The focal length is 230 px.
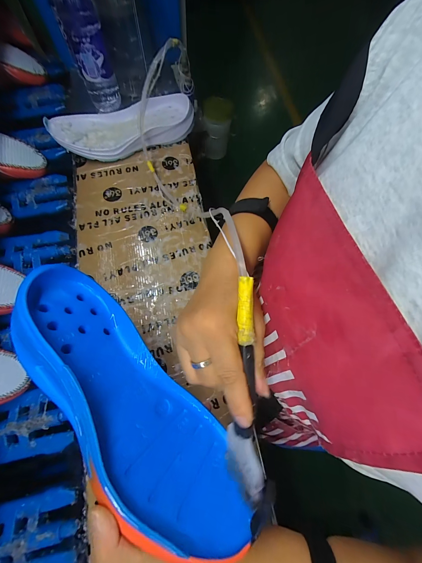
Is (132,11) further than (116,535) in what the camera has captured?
Yes

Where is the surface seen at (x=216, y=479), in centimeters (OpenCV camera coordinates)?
(0.4, 16.8, 20.0)

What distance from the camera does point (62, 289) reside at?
0.230 metres

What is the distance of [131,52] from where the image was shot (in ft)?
1.535

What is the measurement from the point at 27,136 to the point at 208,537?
2.398 feet

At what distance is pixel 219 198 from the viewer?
3.733 feet

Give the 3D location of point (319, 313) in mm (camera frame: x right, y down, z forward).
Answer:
(73, 21, 158)

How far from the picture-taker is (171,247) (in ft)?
1.376

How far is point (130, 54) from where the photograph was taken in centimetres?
47.0

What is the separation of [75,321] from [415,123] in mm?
287

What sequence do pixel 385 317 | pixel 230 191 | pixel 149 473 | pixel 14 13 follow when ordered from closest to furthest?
pixel 385 317 → pixel 149 473 → pixel 14 13 → pixel 230 191

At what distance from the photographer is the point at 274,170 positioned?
0.283m

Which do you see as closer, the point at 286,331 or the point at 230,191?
the point at 286,331

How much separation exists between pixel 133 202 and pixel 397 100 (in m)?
0.402

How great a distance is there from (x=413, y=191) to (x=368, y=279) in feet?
0.179

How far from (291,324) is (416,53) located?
0.186 m

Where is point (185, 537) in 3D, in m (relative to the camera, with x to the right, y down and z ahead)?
(-0.017, 0.178, 0.163)

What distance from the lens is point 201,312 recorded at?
17.1 centimetres

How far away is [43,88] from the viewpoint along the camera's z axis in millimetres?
569

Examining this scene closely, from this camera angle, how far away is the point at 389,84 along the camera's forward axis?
0.505 ft

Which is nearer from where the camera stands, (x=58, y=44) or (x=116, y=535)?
(x=116, y=535)

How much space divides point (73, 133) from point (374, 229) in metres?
0.533

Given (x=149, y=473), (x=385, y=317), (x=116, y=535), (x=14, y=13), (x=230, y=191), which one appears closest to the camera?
(x=385, y=317)
